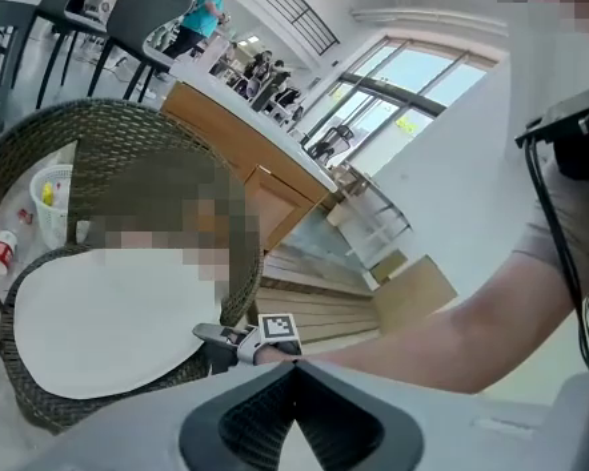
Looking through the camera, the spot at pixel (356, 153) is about 378 cm away.
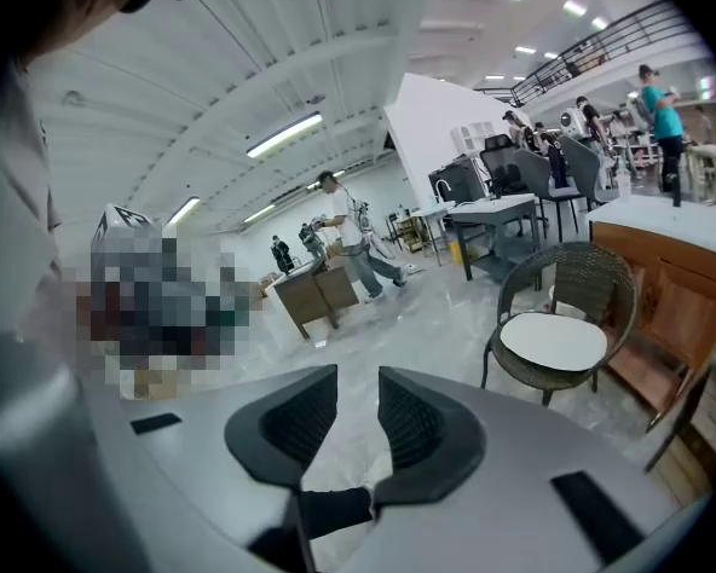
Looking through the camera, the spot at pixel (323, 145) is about 342 cm away.
